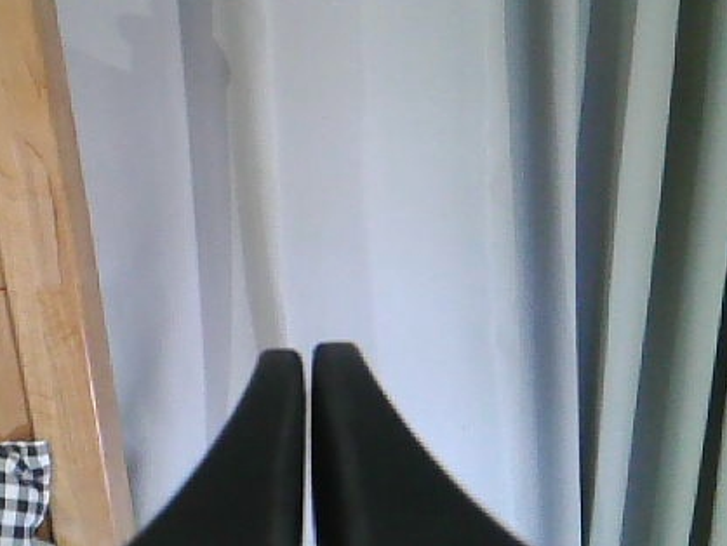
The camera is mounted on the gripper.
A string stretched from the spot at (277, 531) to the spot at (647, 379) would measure 41 in.
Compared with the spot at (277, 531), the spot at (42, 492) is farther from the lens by 27 in.
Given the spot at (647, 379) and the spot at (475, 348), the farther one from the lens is the spot at (647, 379).
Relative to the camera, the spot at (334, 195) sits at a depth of 32 in.
